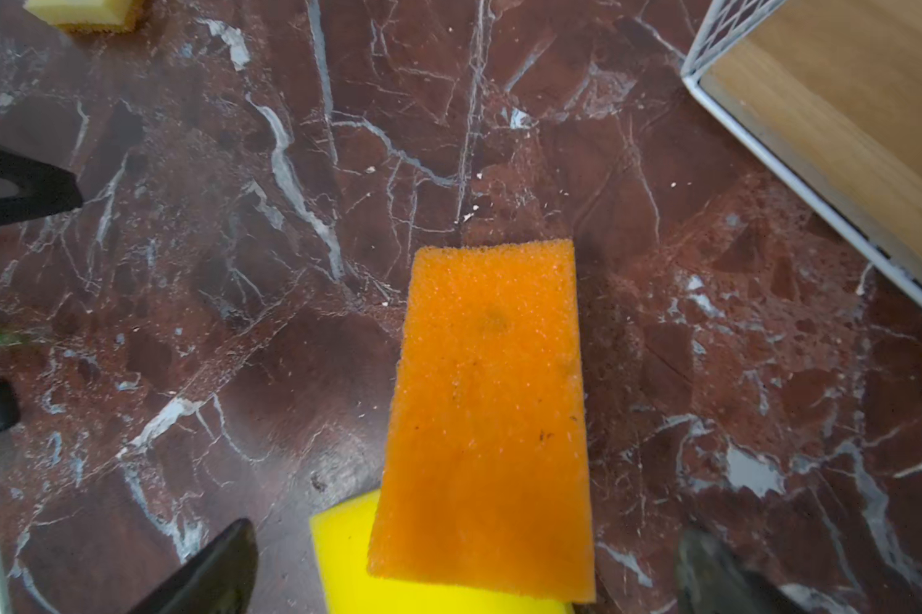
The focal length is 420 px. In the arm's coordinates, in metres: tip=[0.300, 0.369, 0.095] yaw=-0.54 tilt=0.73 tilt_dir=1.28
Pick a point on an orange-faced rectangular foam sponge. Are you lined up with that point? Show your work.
Orange-faced rectangular foam sponge: pixel (485, 416)
Where the gripper would land if it went straight down: (482, 502)
Gap right in the image ≈ 0.000 m
Gap up in the image ≈ 0.025 m
Image right, in the arm's axes = (cos(yaw), sin(yaw)) = (cos(-0.54), sin(-0.54)) = (0.858, -0.514)
Image up, in the arm's axes = (-sin(yaw), cos(yaw)) = (0.514, 0.858)
Move = gap right × image right + gap up × image up = 0.000 × (0.858, -0.514) + 0.025 × (0.514, 0.858) = (0.013, 0.021) m
Goal = tip + move = (0.300, 0.369) + (0.013, 0.021) = (0.313, 0.390) m
Distance to move = √(0.013² + 0.021²) = 0.025 m
Lined up (within 0.02 m)? 0.025 ≥ 0.02, so no
